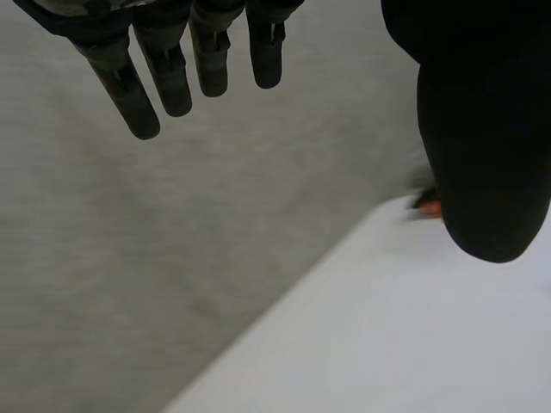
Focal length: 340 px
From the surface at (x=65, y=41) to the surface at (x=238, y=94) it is 34.9 cm.
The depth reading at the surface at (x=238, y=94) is 79.3 cm.
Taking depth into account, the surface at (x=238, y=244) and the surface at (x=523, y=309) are 50.6 cm apart.
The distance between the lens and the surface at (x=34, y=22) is 58.4 cm.
